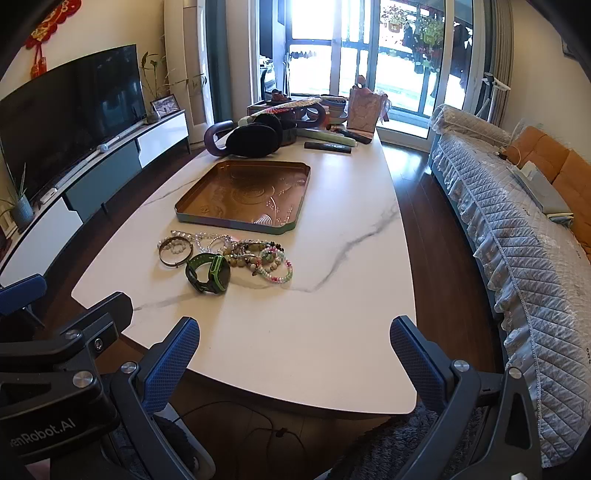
(1) The empty copper tray and pixel (427, 153): which is further from the camera?
Solution: Pixel (427, 153).
(2) Let me know the depth of pixel (298, 185). Use m.
Solution: Approx. 0.493 m.
